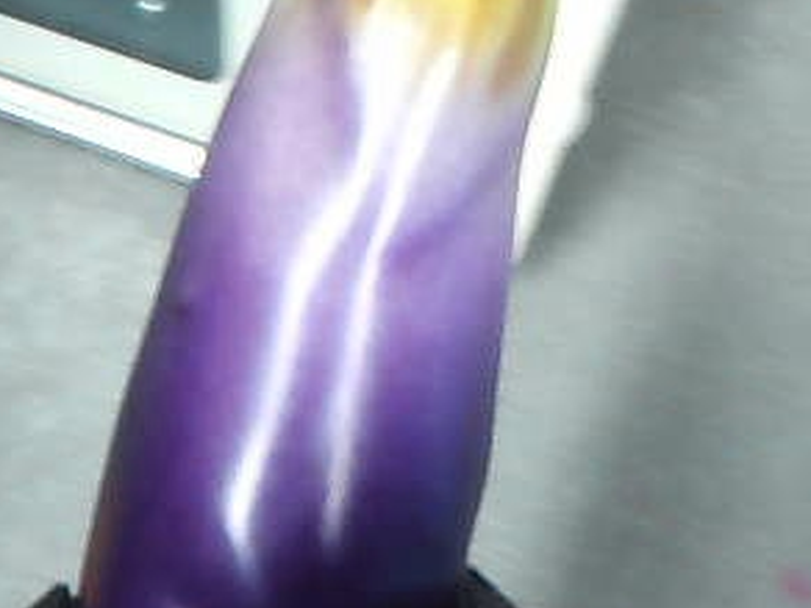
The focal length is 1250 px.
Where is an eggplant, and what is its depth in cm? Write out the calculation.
Position in the image: (304, 434)
Opposite edges: (148, 326), (499, 364)
Size in pixels = √((499 - 148)² + (364 - 326)²) = 353 px
Physical size ≈ 2.9 cm
Distance from the camera = focal length · physical size / size in pixels = 1250 · 2.9 / 353 = 10.3 cm
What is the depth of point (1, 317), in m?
0.42
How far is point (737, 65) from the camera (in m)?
0.47
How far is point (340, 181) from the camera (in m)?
0.09
